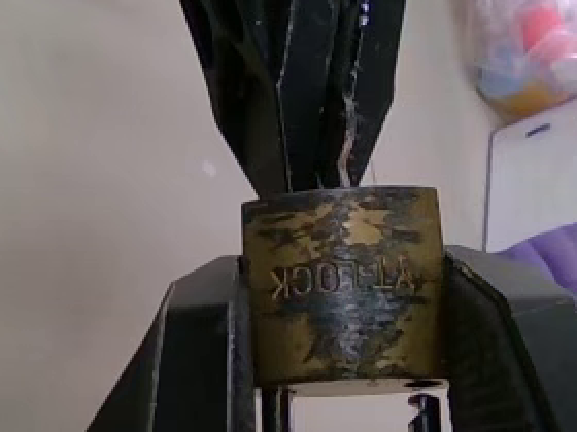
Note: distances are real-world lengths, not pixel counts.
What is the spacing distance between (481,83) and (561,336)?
37.4cm

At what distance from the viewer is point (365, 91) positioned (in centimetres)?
10.5

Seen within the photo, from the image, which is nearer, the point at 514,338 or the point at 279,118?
the point at 514,338

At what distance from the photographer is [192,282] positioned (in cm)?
9.1

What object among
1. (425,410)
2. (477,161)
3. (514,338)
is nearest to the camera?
(514,338)

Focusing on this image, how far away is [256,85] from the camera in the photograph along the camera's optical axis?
10.5 centimetres

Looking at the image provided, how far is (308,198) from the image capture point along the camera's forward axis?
0.094 meters

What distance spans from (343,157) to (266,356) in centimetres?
2.7

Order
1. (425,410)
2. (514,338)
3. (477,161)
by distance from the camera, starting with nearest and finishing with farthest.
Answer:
(514,338), (425,410), (477,161)

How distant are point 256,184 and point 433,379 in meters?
0.035

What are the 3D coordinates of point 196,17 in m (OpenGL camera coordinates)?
(-0.013, 0.028, -0.116)

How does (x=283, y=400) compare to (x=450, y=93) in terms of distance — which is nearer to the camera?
(x=283, y=400)

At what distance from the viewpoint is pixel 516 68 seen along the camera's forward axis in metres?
0.413

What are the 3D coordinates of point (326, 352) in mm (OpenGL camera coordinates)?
(4, -15, -90)

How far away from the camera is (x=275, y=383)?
0.301ft

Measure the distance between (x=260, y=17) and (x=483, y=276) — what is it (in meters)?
0.042

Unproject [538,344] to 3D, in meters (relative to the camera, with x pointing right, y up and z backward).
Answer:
(0.022, -0.011, -0.072)

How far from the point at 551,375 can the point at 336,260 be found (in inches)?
1.18

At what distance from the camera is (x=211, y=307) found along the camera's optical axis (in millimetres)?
81

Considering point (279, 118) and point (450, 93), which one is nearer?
point (279, 118)

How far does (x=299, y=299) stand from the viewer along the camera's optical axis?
0.302 ft

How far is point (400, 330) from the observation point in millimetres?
91
